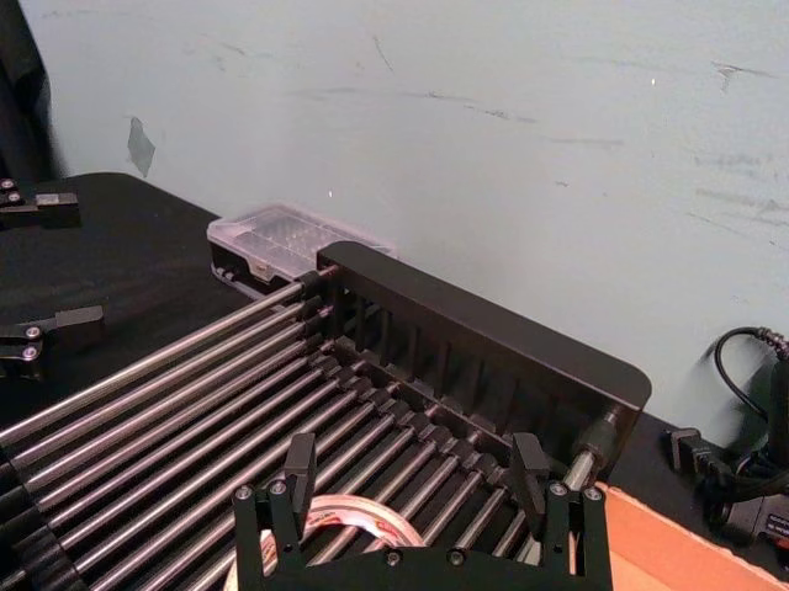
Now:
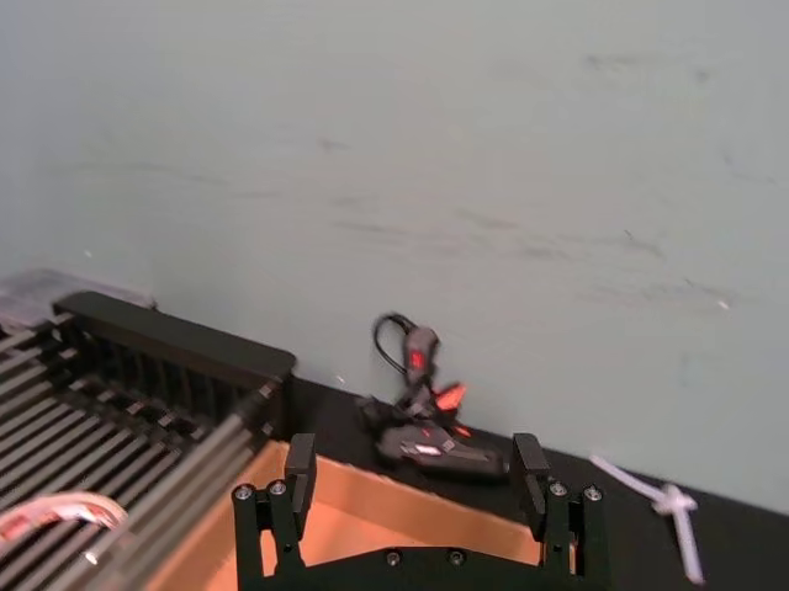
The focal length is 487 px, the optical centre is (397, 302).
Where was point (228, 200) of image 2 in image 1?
[535, 144]
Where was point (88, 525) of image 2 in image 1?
[366, 536]
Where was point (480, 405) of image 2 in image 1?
out of view
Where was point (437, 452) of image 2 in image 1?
out of view
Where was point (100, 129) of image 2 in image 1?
[377, 46]
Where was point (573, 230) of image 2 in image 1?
out of view
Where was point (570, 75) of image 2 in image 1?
out of view
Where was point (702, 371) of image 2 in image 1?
out of view
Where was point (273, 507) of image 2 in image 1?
on the gripper
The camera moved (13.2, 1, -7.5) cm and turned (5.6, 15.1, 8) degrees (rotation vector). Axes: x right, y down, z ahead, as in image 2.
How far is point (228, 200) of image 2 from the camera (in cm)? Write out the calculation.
Match in image 1: (535, 144)
Lens distortion: small
Corrected for the turn = (535, 144) rotated by (-5.6, -15.1, -8) degrees = (383, 192)
Shift in x = 383 − 228 = 155 px
Pixels from centre = 383 − 397 = -14 px
Depth = (focal length × move right − pixels from centre × move ahead) / shift = (487 × 13.2 − (-14) × (-7.5)) / 155 = (6428.4 − 105) / 155 = 6323.4 / 155 = 40.8 cm
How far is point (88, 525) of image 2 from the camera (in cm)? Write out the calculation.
Match in image 1: (366, 536)
Lens distortion: small
Corrected for the turn = (366, 536) rotated by (-5.6, -15.1, -8) degrees = (267, 622)
Shift in x = 267 − 88 = 179 px
Pixels from centre = 267 − 397 = -130 px
Depth = (focal length × move right − pixels from centre × move ahead) / shift = (487 × 13.2 − (-130) × (-7.5)) / 179 = (6428.4 − 975) / 179 = 5453.4 / 179 = 30.5 cm
